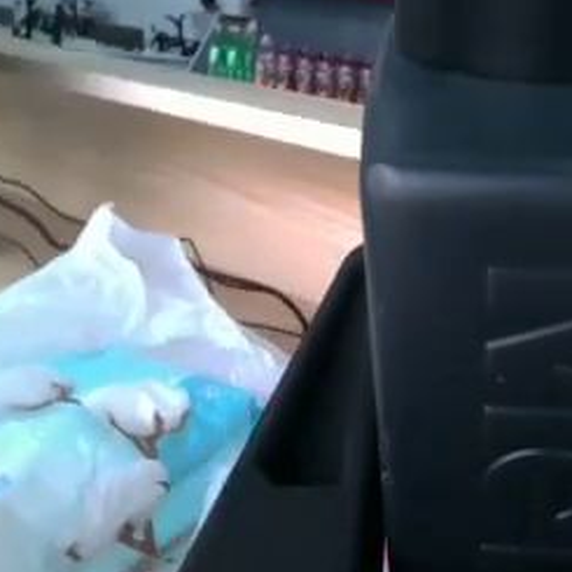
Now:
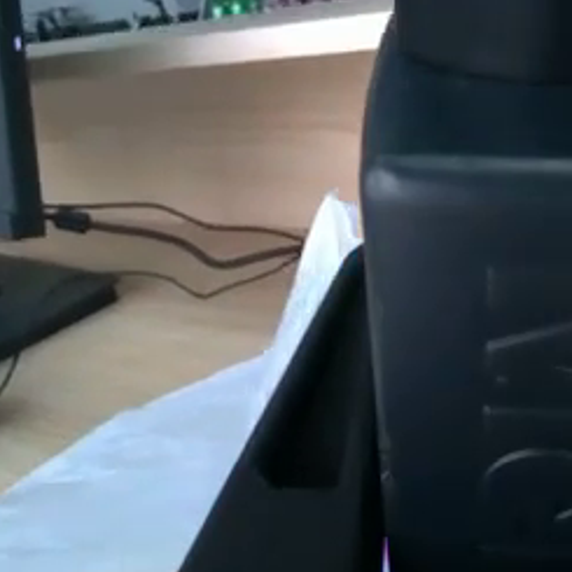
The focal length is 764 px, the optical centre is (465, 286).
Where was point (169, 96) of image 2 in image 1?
[75, 107]
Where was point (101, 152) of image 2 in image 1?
[14, 136]
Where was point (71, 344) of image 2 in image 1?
out of view
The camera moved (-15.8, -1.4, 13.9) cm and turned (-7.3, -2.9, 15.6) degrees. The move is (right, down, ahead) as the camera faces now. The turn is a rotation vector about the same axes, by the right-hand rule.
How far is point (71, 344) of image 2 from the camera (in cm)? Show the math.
Match in image 1: out of view, so can't triangulate
Estimated depth ~ 52.1 cm
